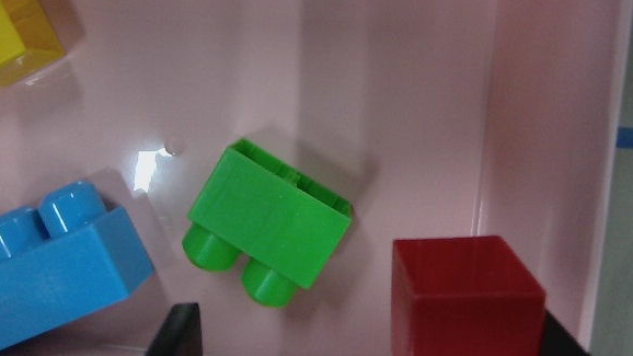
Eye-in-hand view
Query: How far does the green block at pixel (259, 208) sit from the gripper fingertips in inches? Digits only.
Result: 3.0
